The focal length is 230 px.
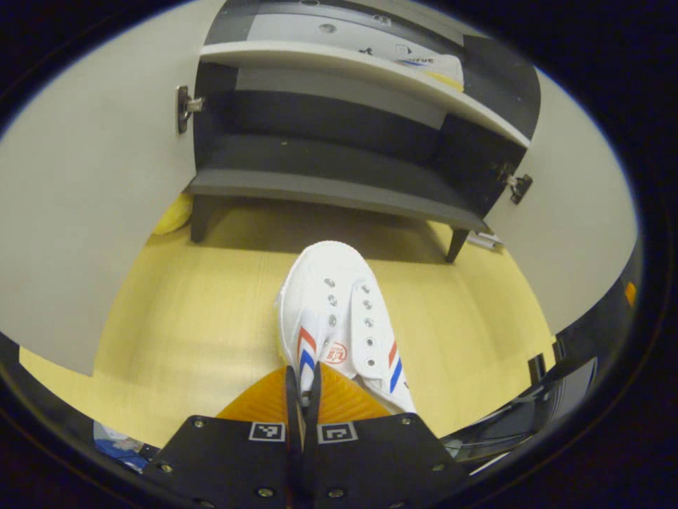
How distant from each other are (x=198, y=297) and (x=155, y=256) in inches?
4.00

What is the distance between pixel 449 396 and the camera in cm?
20.0

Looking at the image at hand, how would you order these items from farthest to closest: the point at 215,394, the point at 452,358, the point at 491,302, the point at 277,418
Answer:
1. the point at 491,302
2. the point at 452,358
3. the point at 215,394
4. the point at 277,418

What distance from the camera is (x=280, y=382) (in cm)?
9.8

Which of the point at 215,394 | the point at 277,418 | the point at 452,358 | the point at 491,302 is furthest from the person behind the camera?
the point at 491,302

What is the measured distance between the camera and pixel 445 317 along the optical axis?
28.9cm

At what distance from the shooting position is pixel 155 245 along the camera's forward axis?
9.28 inches

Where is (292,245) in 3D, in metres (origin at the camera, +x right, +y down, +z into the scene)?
(-0.065, -0.014, 0.311)

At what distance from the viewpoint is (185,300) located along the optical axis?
0.670 feet

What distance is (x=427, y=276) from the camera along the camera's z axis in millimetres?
339

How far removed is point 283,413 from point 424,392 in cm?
20.5

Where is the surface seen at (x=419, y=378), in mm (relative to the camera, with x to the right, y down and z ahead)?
(100, 159, 212)

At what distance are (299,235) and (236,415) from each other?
286 mm

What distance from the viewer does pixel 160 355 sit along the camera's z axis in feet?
0.496

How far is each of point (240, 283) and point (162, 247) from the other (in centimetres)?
13.3

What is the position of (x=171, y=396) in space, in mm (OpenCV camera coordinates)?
(-148, 154, 126)

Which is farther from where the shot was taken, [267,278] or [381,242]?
[381,242]

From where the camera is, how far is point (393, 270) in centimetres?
32.6

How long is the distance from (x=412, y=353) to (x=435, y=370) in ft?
0.140

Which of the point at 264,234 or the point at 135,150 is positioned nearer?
the point at 135,150

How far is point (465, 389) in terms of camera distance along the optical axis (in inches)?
8.21

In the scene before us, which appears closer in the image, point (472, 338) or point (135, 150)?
point (135, 150)

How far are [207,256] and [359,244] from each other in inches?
8.74
